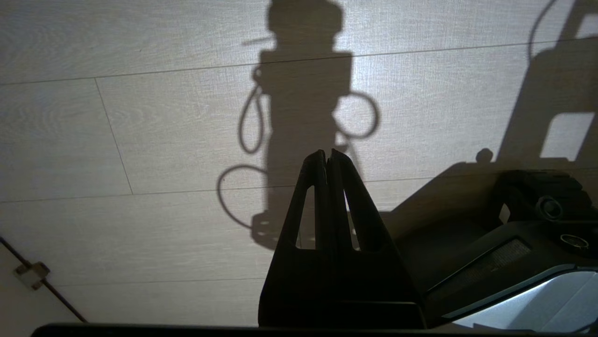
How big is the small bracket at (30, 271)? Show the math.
Physical size ≈ 4.9 cm
Edge pixels: (23, 264), (42, 282)
Size in the image = √((42 - 23)² + (282 - 264)²) = 26 px
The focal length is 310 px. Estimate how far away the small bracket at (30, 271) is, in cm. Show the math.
Depth = focal length · physical size / size in the image = 310 · 4.9 / 26 = 58.4 cm
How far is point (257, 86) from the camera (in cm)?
44.8
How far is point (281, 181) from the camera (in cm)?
50.8
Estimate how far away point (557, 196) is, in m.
0.384
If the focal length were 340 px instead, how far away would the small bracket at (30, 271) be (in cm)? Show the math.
Depth = focal length · physical size / size in the image = 340 · 4.9 / 26 = 64.1 cm
